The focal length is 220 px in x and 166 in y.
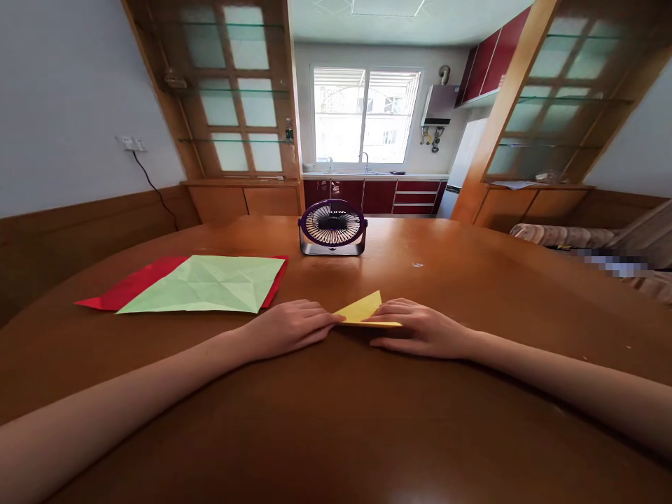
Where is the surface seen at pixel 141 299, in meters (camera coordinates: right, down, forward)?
(-0.323, 0.106, 0.374)

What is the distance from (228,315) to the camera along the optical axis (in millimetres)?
351

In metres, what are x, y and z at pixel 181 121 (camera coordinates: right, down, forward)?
(-1.104, -1.244, 1.625)

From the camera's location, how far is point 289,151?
167.9 centimetres

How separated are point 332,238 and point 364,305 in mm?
240

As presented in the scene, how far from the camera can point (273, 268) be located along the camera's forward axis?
0.470 meters

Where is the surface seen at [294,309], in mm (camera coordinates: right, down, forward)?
(-49, 93, 269)

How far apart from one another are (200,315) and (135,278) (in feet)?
0.728

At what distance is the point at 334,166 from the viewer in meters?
3.383

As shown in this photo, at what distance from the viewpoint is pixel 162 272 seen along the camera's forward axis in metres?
0.461

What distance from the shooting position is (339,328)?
1.075ft

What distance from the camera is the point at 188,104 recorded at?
5.141 ft

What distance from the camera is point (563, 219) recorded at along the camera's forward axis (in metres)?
2.006

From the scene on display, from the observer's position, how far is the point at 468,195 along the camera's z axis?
6.204 feet
